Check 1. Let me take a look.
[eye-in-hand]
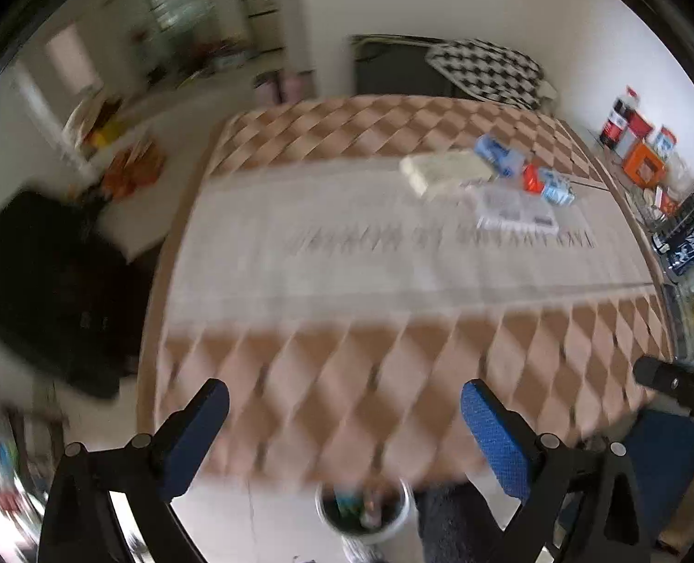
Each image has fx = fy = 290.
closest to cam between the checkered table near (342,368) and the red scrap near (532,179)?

The checkered table

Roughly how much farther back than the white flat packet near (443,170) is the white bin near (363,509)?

About 186 millimetres

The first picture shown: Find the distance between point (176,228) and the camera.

About 357 millimetres

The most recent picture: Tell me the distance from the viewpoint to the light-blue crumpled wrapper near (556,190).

About 345 millimetres

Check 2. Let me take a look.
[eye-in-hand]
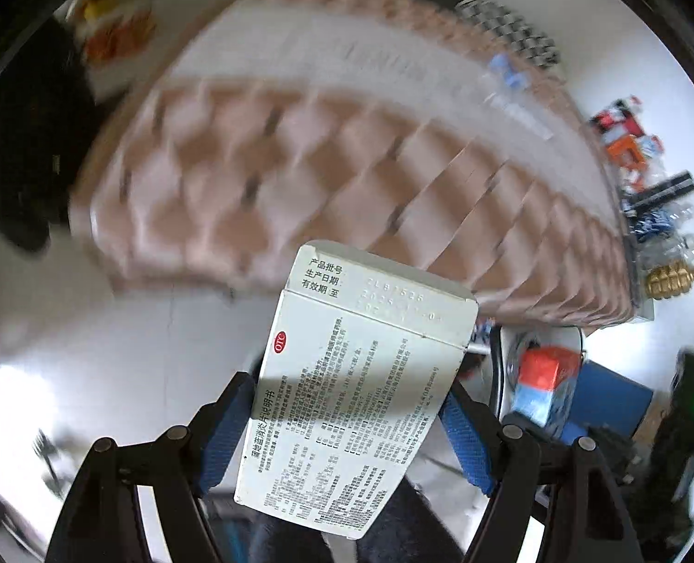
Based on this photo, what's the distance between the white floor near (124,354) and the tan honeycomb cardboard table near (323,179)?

About 914 millimetres

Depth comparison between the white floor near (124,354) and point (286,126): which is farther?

The white floor near (124,354)

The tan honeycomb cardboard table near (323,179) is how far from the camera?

About 215 millimetres

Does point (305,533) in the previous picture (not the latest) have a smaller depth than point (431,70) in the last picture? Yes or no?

No

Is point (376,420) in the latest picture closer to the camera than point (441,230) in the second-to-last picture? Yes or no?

Yes

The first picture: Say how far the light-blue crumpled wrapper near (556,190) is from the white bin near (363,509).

About 820 millimetres

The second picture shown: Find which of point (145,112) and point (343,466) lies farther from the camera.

Point (145,112)

